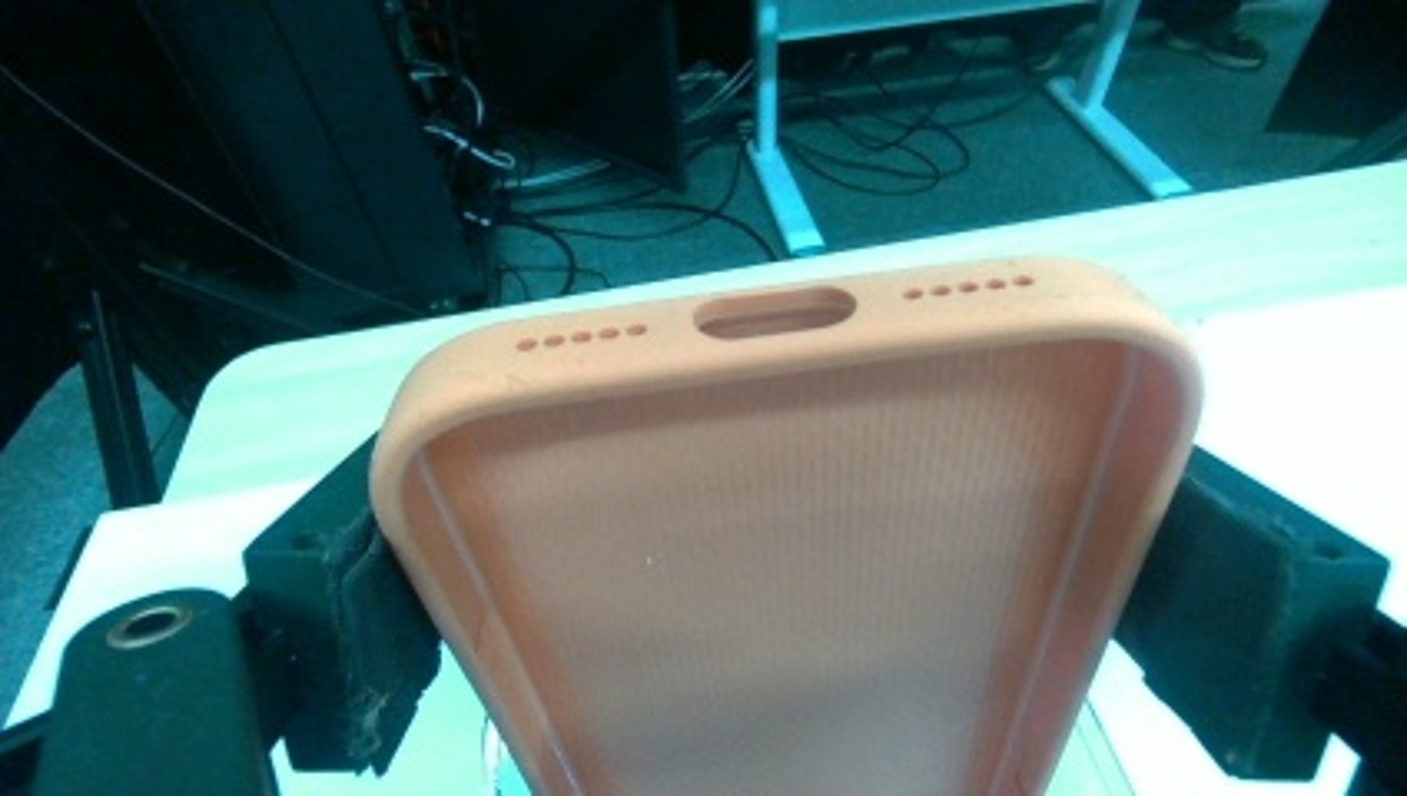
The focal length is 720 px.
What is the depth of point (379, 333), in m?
0.33
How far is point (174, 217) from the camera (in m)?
0.97
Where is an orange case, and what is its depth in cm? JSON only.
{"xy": [768, 515], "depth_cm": 7.3}
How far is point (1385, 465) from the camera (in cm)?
22.7
